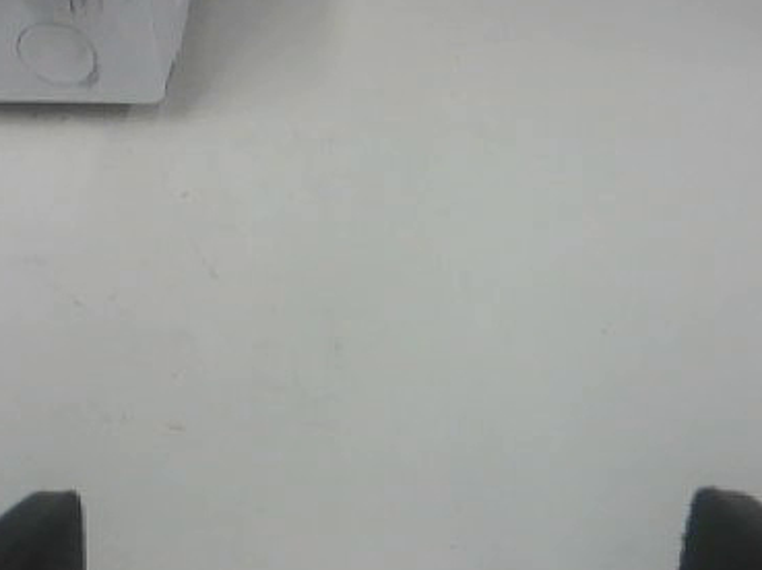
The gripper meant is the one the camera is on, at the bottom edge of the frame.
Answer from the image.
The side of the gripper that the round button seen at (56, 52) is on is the left.
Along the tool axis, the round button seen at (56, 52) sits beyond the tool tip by 40 cm.
